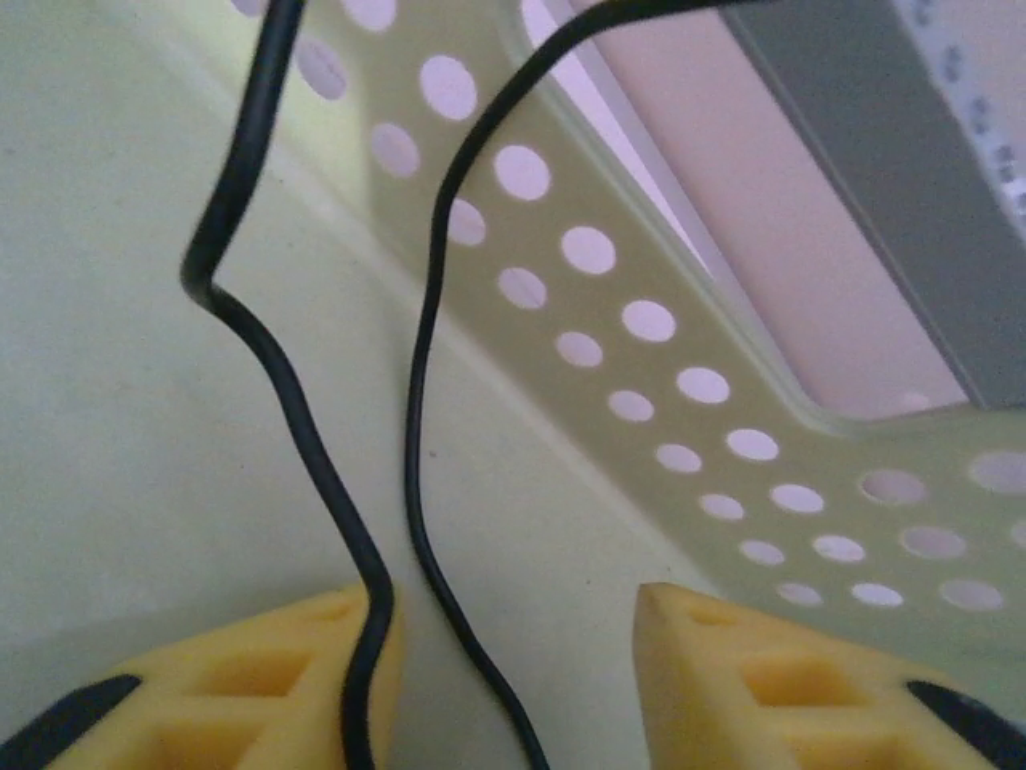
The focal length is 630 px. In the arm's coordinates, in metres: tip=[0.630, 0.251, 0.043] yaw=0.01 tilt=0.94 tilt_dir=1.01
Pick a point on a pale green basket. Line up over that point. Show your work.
Pale green basket: pixel (674, 417)
Where the gripper would land: (469, 605)
Offset right in the picture ≈ 0.029 m
Offset up in the picture ≈ 0.033 m
Picture right, in the arm's axes = (cos(yaw), sin(yaw)) = (cos(0.01), sin(0.01)) = (1.000, 0.010)
Picture up, in the arm's axes = (-sin(yaw), cos(yaw)) = (-0.010, 1.000)
Move = offset right × picture right + offset up × picture up = 0.029 × (1.000, 0.010) + 0.033 × (-0.010, 1.000) = (0.029, 0.033) m
Target = tip + move = (0.630, 0.251) + (0.029, 0.033) = (0.659, 0.284) m
Distance to move = √(0.029² + 0.033²) = 0.044 m
Lined up before the move (within 0.02 m)? 0.044 ≥ 0.02, so no
